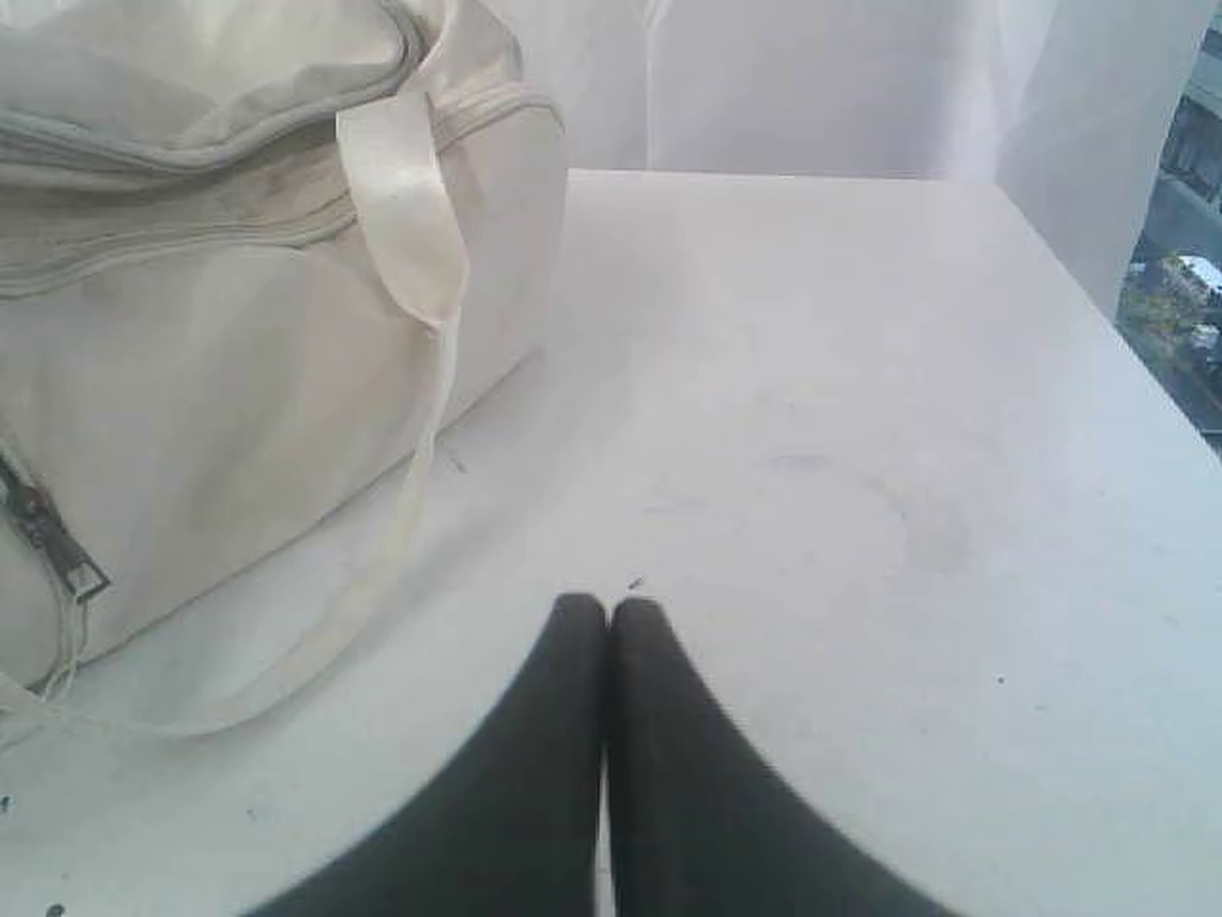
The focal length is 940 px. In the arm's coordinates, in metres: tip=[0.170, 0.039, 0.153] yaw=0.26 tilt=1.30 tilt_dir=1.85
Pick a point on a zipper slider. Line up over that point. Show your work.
Zipper slider: at (31, 511)
Going straight down, the gripper lands: below the image
Gap right in the image ≈ -0.162 m
Gap up in the image ≈ 0.121 m
Image right, in the arm's axes = (cos(yaw), sin(yaw)) = (cos(0.26), sin(0.26)) = (0.966, 0.257)
Image up, in the arm's axes = (-sin(yaw), cos(yaw)) = (-0.257, 0.966)
Move = gap right · image right + gap up · image up = -0.162 · (0.966, 0.257) + 0.121 · (-0.257, 0.966) = (-0.188, 0.075) m
Goal = tip + move = (0.170, 0.039) + (-0.188, 0.075) = (-0.018, 0.114) m
Distance to move = √((-0.188)² + 0.075²) = 0.202 m
Lined up before the move (within 0.02 m)? 0.202 ≥ 0.02, so no
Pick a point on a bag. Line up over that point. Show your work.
Bag: at (260, 195)
Going straight down, the gripper lands: below the image
Gap right in the image ≈ -0.112 m
Gap up in the image ≈ 0.213 m
Image right, in the arm's axes = (cos(yaw), sin(yaw)) = (cos(0.26), sin(0.26)) = (0.966, 0.257)
Image up, in the arm's axes = (-sin(yaw), cos(yaw)) = (-0.257, 0.966)
Move = gap right · image right + gap up · image up = -0.112 · (0.966, 0.257) + 0.213 · (-0.257, 0.966) = (-0.163, 0.177) m
Goal = tip + move = (0.170, 0.039) + (-0.163, 0.177) = (0.007, 0.216) m
Distance to move = √((-0.163)² + 0.177²) = 0.241 m
Lined up before the move (within 0.02 m)? 0.241 ≥ 0.02, so no
